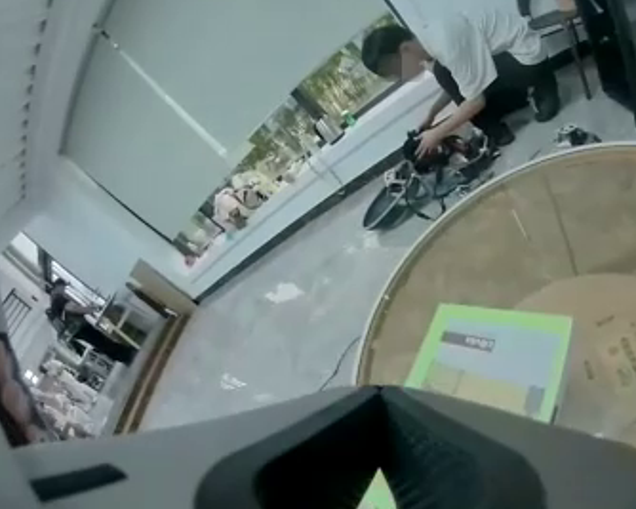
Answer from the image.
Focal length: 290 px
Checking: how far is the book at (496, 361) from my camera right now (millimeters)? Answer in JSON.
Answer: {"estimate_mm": 216}
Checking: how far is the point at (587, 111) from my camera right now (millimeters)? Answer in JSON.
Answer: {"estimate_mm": 829}
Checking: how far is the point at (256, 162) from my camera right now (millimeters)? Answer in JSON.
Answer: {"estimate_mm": 2537}
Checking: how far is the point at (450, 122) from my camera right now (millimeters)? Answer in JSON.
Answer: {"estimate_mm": 1086}
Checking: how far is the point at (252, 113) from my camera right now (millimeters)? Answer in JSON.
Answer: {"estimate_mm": 2144}
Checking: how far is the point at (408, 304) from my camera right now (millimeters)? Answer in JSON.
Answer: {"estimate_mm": 448}
